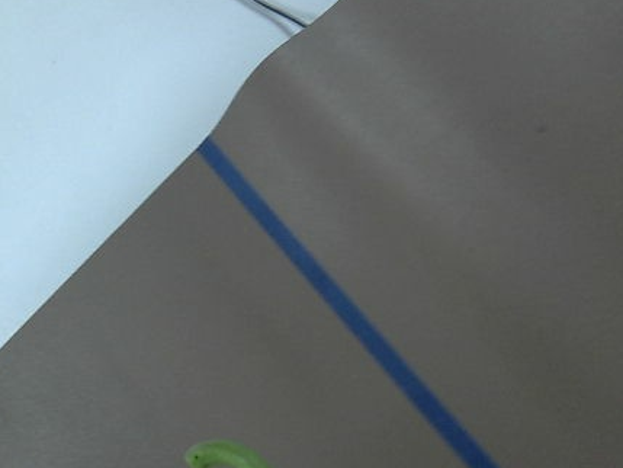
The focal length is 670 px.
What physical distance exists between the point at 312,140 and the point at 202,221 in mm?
67

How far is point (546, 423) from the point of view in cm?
26.4

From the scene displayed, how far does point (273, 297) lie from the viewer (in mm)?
309

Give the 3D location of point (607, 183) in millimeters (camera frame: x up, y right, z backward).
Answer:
(19, 116, -268)

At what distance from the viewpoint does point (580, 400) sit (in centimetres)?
26.2

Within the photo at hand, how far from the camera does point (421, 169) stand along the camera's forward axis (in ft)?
0.97

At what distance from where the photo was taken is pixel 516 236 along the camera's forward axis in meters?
0.28

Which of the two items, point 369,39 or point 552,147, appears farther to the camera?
point 369,39

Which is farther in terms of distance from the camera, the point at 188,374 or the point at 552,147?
the point at 188,374

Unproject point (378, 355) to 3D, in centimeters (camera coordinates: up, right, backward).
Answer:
(-5.2, 2.9, -28.9)

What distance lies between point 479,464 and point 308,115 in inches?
6.68

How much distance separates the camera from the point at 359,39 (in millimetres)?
314

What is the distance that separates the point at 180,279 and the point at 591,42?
20.9 centimetres

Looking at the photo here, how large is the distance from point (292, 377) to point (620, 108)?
0.575 ft

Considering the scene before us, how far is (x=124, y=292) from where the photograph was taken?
1.106 ft

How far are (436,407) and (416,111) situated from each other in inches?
5.02

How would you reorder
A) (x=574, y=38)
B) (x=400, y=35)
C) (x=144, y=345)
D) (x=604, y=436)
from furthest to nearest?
1. (x=144, y=345)
2. (x=400, y=35)
3. (x=574, y=38)
4. (x=604, y=436)

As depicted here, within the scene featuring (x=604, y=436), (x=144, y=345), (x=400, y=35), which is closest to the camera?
(x=604, y=436)

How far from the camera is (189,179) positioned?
1.093ft

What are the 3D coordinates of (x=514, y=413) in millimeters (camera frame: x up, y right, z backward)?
(-72, 81, -269)

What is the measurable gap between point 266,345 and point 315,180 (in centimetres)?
7.9

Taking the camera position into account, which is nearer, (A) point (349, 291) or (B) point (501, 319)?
(B) point (501, 319)

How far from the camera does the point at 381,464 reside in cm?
28.3
